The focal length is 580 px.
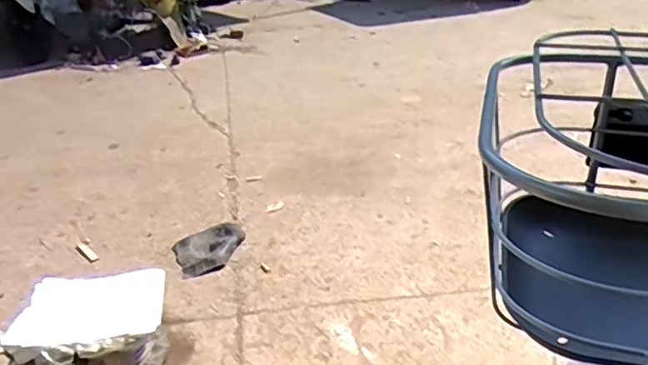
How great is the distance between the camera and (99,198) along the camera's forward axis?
1587 mm

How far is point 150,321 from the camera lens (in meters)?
0.952

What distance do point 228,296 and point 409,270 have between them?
37.6cm

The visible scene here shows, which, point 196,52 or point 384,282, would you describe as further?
point 196,52

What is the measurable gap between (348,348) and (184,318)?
0.331m

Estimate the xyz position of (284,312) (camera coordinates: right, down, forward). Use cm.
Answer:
(-7.6, 25.2, 112.5)

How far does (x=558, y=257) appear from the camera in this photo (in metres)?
0.475

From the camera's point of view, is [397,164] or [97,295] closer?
[97,295]

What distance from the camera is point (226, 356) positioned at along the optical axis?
103.3 centimetres

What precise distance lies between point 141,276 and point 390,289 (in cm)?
48.4

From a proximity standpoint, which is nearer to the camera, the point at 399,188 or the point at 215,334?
the point at 215,334

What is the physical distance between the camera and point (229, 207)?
59.39 inches

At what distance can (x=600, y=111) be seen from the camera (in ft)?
1.582

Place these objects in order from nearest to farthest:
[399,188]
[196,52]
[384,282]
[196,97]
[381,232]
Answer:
[384,282]
[381,232]
[399,188]
[196,97]
[196,52]

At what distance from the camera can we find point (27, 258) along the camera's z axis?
137.3 centimetres

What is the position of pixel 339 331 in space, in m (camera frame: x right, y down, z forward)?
(0.028, 0.272, 1.065)

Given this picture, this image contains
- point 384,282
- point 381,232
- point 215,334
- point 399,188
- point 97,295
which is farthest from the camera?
point 399,188

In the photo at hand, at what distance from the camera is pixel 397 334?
3.456ft

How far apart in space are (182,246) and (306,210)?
323 mm

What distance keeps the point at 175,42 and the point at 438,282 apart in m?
1.804

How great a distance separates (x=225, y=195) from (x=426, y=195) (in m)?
0.528

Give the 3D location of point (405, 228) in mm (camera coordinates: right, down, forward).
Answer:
(187, 106, 1337)

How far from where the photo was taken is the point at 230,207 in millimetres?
1501
